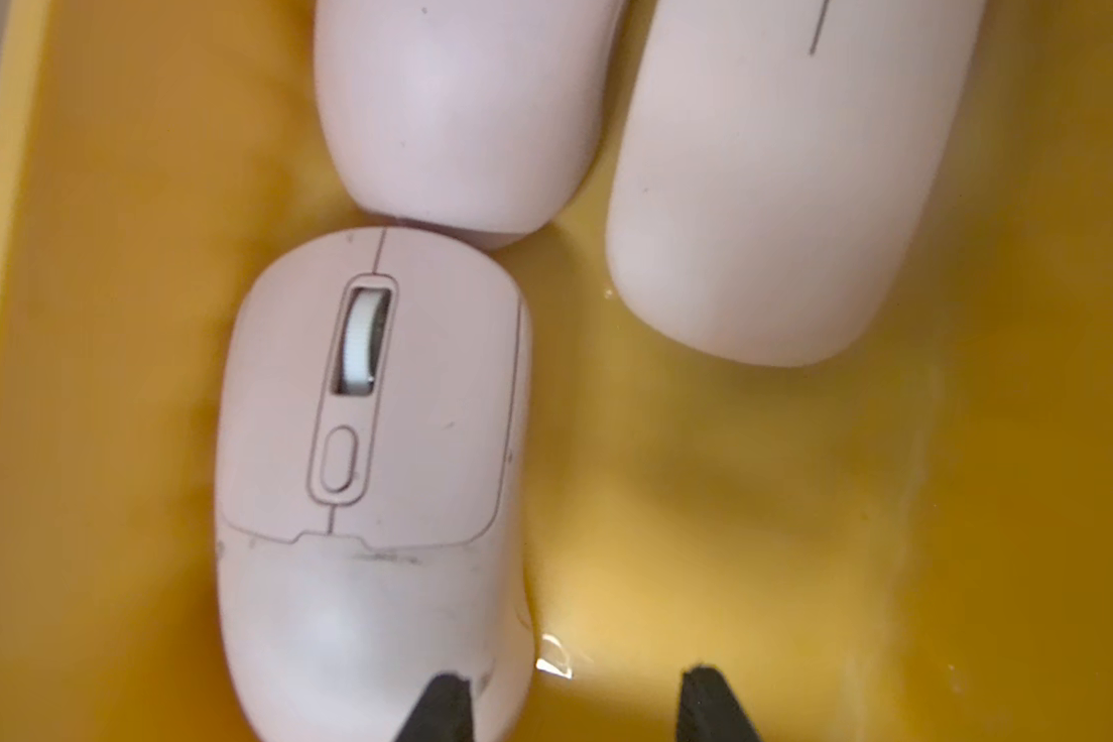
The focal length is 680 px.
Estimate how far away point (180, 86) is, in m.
0.11
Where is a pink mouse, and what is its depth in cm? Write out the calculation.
Pixel: (379, 348)
Edge pixels: (215, 512), (515, 508)
Span in the image = √((515 − 215)² + (512 − 508)²) = 300 px
Physical span ≈ 5.2 cm
Depth = focal length × physical span ÷ span in the image = 680 × 5.2 ÷ 300 = 11.8 cm
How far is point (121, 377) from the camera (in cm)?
10.6
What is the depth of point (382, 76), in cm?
12.3
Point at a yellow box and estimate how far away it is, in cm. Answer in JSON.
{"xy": [957, 533], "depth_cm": 13.1}
